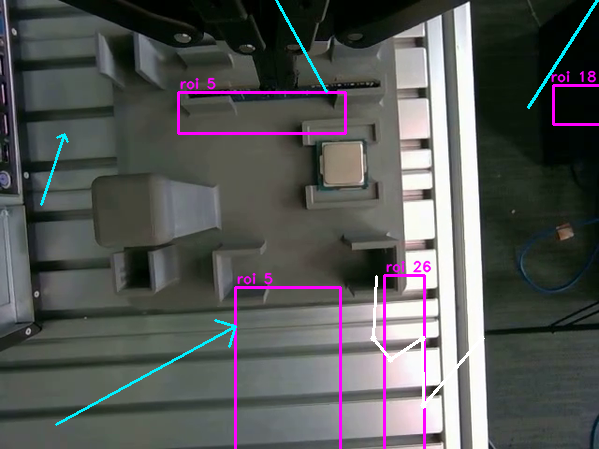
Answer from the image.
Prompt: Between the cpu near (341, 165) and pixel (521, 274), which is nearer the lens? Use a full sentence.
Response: Comparing pixel (521, 274) and the cpu near (341, 165), the smaller distance from the camera belongs to the cpu near (341, 165).

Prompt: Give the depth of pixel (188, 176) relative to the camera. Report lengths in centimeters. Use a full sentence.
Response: Pixel (188, 176) is at a depth of 28.5 centimetres.

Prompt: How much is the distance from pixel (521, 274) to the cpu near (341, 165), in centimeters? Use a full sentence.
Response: The actual distance between pixel (521, 274) and the cpu near (341, 165) is close to 114.1 centimetres.

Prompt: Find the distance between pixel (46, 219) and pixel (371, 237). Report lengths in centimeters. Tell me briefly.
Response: Straight-line distance, pixel (46, 219) to pixel (371, 237): 25.7 centimetres.

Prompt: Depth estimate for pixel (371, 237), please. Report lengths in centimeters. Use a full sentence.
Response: Pixel (371, 237) is at a depth of 27.3 centimetres.

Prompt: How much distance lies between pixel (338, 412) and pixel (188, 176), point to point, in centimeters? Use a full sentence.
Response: The actual distance between pixel (338, 412) and pixel (188, 176) is close to 22.4 centimetres.

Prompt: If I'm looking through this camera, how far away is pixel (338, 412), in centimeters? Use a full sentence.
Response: The z-distance from the camera to pixel (338, 412) is 29.9 centimetres.

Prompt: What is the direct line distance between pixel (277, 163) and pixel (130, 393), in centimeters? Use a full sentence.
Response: The distance from pixel (277, 163) to pixel (130, 393) is 22.0 centimetres.

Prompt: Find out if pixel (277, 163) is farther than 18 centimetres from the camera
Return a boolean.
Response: True

